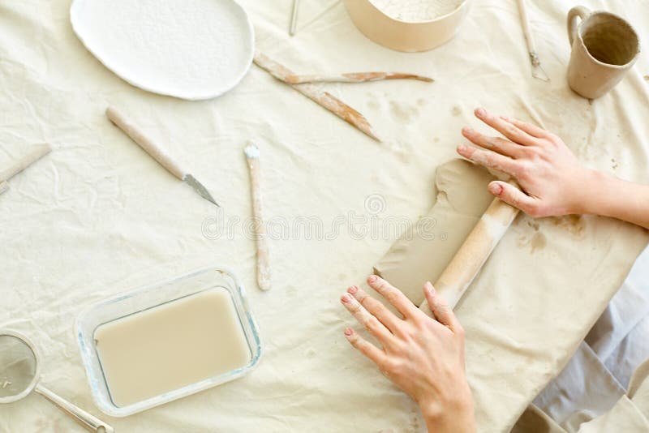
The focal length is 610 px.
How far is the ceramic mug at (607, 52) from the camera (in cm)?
109.7
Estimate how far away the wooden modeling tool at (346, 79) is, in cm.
113.3
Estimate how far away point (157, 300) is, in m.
0.92
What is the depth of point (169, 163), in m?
1.03
